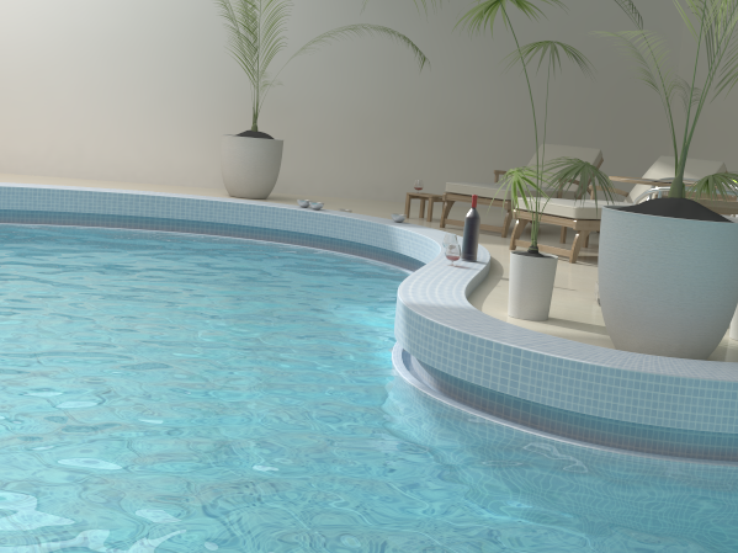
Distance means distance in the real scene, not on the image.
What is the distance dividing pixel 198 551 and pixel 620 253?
7.88ft

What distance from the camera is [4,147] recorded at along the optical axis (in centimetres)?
1202

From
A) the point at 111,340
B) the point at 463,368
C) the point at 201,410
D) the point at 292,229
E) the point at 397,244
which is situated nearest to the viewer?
the point at 201,410

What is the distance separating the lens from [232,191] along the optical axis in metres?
11.6

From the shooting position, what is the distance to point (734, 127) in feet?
40.1

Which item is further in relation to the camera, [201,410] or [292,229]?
[292,229]

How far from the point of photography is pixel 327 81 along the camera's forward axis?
41.5ft

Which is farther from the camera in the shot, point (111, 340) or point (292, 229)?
point (292, 229)

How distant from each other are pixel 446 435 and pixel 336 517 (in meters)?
1.05

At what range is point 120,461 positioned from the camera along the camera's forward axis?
12.0ft

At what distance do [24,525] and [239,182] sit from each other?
857cm

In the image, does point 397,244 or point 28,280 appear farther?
point 397,244

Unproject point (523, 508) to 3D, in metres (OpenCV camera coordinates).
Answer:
(0.50, 0.74, 3.51)

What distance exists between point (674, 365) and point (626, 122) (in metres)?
9.74

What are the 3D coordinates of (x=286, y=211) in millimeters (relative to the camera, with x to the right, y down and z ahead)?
(-744, -594, 9947)

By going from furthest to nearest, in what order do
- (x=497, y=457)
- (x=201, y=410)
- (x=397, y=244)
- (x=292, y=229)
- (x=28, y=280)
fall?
1. (x=292, y=229)
2. (x=397, y=244)
3. (x=28, y=280)
4. (x=201, y=410)
5. (x=497, y=457)

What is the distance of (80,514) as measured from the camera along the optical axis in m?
3.19

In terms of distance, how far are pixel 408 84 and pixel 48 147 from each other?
13.5 ft

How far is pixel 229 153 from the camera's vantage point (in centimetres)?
1144

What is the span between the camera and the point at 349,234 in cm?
957

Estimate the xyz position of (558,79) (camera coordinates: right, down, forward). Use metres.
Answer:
(2.33, -2.42, 13.24)

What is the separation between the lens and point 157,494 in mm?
3391

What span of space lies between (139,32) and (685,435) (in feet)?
30.7
